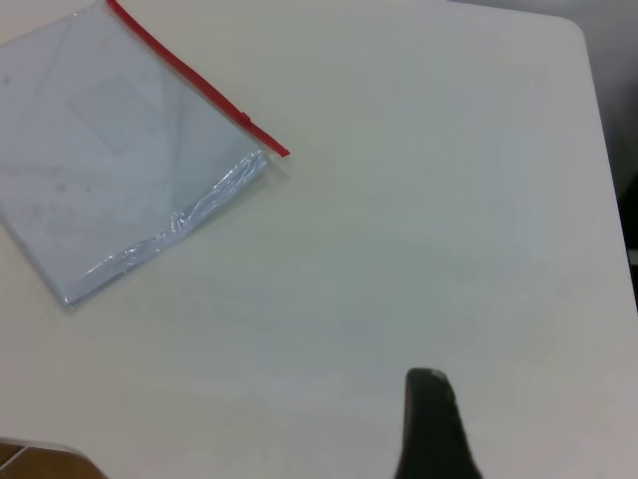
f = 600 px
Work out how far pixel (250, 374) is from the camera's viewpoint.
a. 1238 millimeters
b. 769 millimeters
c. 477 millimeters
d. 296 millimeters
c
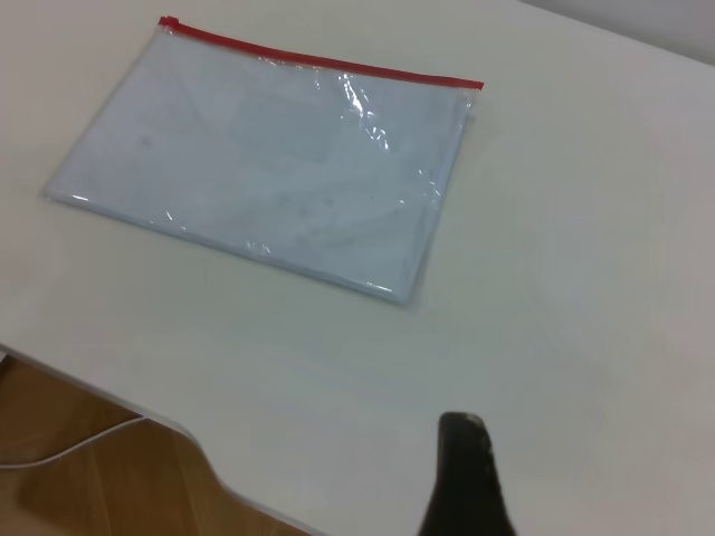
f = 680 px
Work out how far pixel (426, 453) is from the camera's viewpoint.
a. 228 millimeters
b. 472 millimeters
b
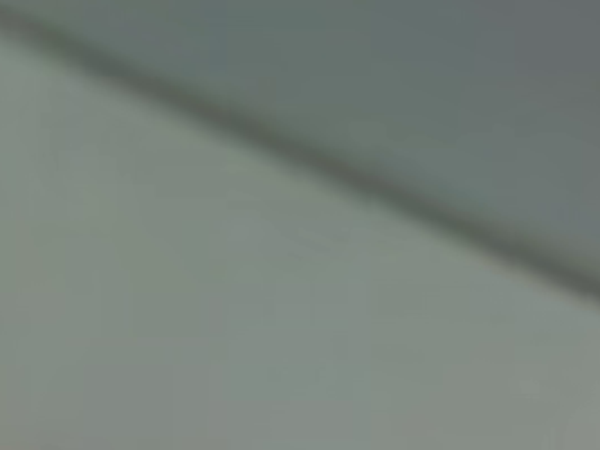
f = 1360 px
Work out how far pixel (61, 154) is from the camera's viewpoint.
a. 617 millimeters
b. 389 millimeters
a
